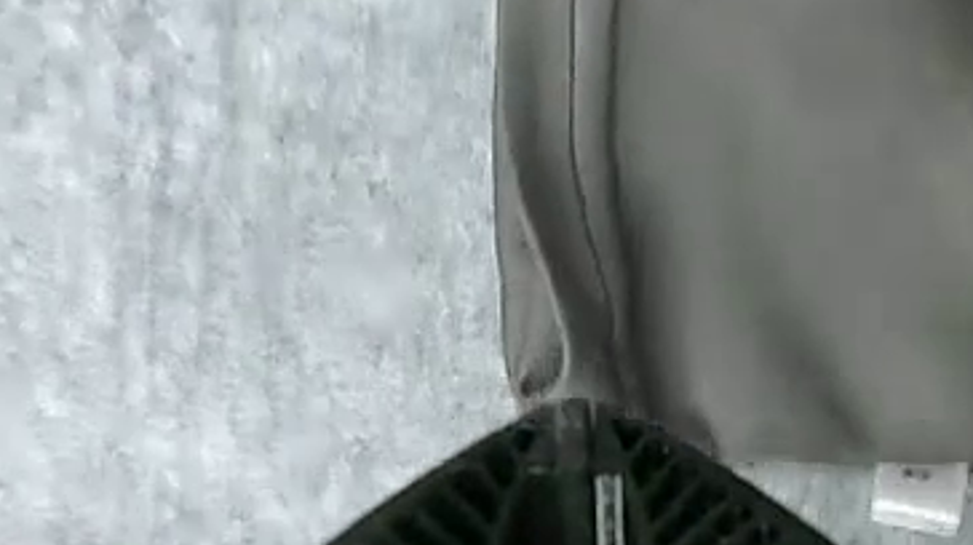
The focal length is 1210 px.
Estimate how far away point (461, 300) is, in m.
0.211
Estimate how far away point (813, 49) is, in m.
0.196
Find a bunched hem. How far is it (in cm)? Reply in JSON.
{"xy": [549, 370], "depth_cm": 21.0}
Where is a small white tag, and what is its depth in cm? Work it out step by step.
Position in the image: (915, 498)
Edge pixels: (870, 499), (963, 499)
Size in pixels = 963 - 870 = 93 px
Real size ~ 1.7 cm
Distance = focal length * real size / size in pixels = 1210 * 1.7 / 93 = 22.1 cm
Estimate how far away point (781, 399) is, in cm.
21.5
